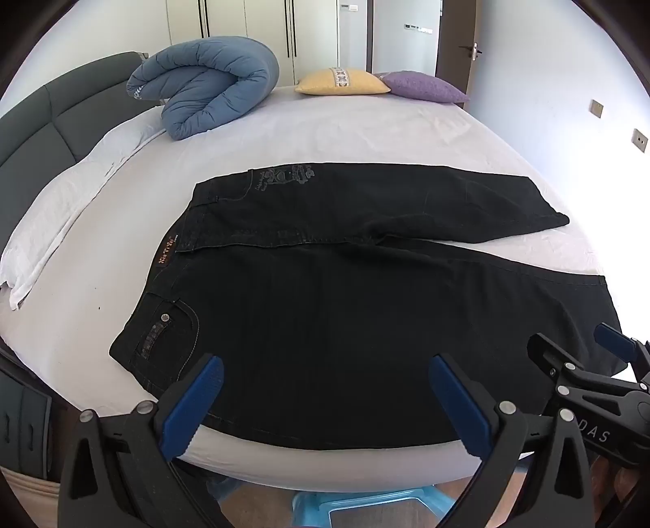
> Quick one: depth of the bed at pixel <366, 130>? Round it. Say it as you would aloud.
fifty-eight centimetres
> Quick one: depth of point <148, 204>? Round it. Say it as you would aloud.
forty-three centimetres
> Quick one: depth of point <469, 328>? Round it. Say it as you would aloud.
twenty-four centimetres
> Quick one: depth of point <526, 256>? Round it. Say it as you would aloud.
twenty-nine centimetres
> Quick one: depth of point <330, 433>? Round it. Say it as you would aloud.
nineteen centimetres
